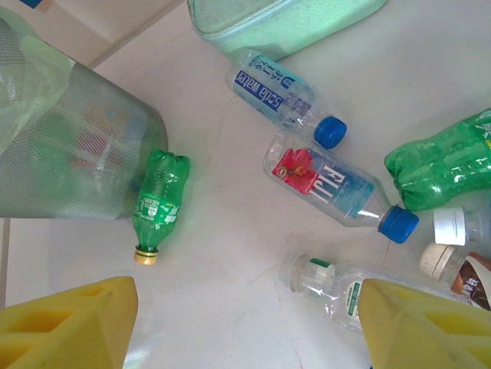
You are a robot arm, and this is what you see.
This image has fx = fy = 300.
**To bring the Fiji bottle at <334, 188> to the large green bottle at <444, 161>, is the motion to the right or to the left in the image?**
right

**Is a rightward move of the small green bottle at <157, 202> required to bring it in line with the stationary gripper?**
yes

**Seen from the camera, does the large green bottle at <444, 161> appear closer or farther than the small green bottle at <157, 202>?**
closer

